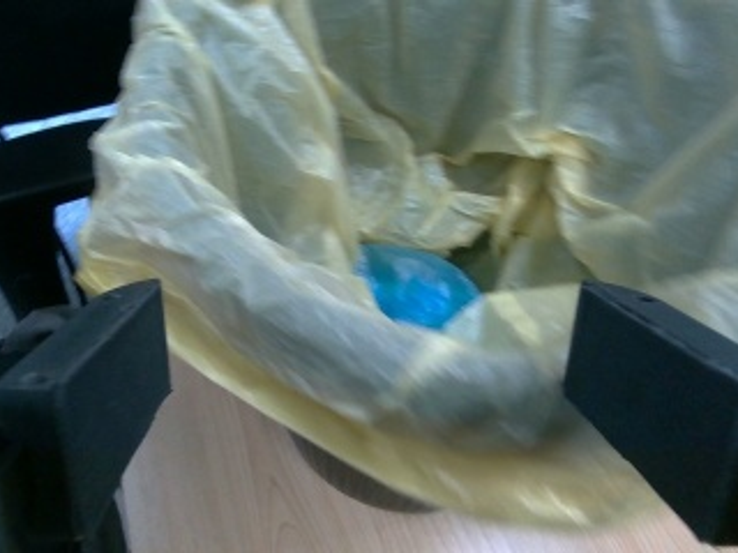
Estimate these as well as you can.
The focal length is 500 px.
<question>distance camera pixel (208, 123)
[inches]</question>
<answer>The camera is 7.3 in from pixel (208, 123).</answer>
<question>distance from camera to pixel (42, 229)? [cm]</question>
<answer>About 49.0 cm from the camera.</answer>
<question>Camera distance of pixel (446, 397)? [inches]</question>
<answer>Somewhere near 4.2 in.</answer>
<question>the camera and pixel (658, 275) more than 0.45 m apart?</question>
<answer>No</answer>
